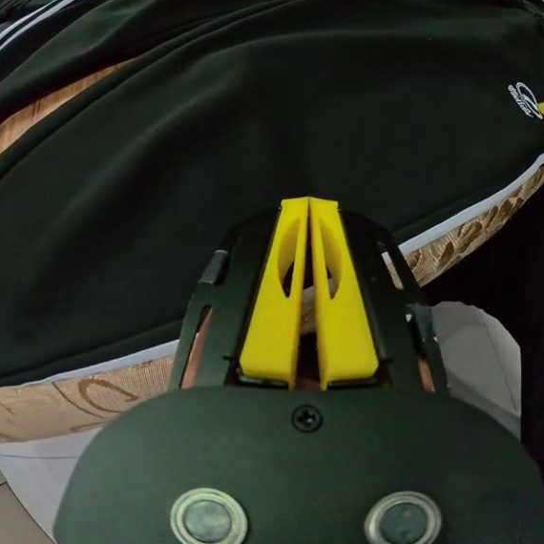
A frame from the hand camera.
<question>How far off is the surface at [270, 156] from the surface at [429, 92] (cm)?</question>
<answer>Approximately 16.5 cm</answer>
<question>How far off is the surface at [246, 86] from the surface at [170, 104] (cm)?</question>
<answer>Approximately 6.2 cm</answer>
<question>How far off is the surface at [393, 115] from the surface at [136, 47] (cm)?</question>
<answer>Approximately 26.2 cm</answer>
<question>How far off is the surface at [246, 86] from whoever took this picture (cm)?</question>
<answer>Approximately 17.4 cm</answer>
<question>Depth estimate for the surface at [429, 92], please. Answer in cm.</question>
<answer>Approximately 17.8 cm</answer>
